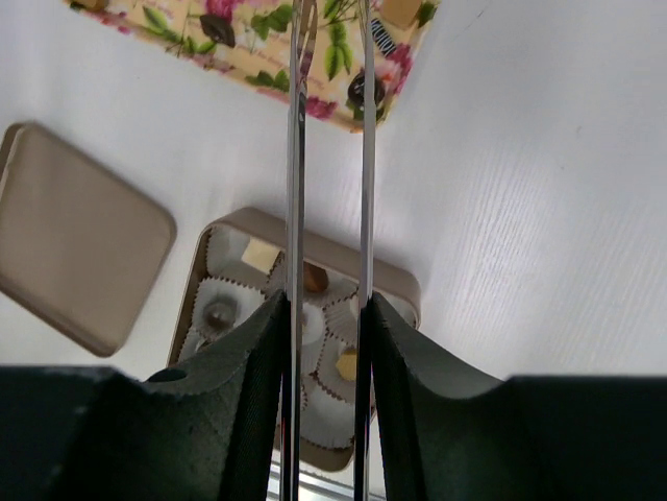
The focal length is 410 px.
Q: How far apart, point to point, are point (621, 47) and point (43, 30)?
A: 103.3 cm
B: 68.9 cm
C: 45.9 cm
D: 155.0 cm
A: C: 45.9 cm
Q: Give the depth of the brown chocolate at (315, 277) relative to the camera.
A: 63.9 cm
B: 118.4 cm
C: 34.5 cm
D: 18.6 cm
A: C: 34.5 cm
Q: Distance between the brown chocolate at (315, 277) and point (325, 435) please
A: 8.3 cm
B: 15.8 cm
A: B: 15.8 cm
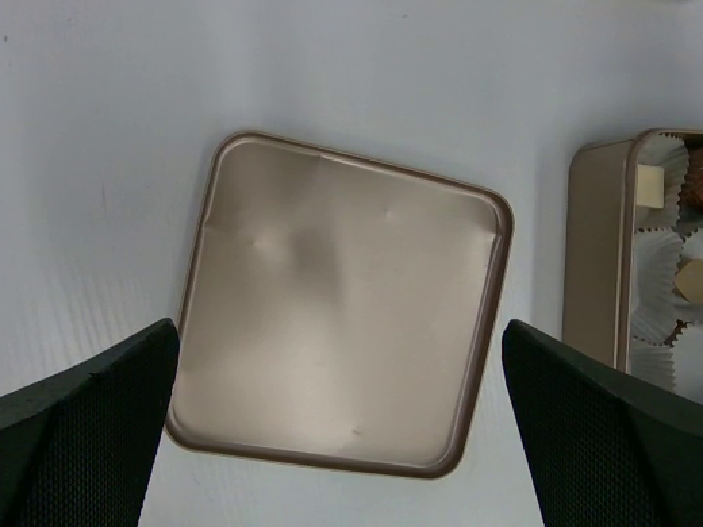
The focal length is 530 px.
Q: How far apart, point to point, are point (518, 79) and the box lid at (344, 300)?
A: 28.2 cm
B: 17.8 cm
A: B: 17.8 cm
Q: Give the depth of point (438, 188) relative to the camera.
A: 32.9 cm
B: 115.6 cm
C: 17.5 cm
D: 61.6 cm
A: A: 32.9 cm
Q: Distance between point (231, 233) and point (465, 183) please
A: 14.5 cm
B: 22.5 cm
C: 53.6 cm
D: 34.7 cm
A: A: 14.5 cm
